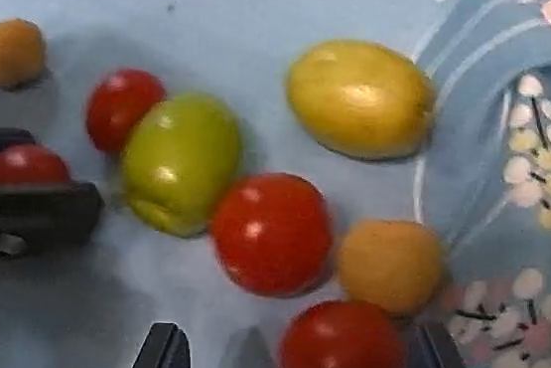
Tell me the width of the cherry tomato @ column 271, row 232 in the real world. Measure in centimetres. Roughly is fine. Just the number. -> 3
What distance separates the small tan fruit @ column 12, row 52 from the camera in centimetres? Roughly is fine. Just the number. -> 20
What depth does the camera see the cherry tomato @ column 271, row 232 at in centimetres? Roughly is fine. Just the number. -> 15
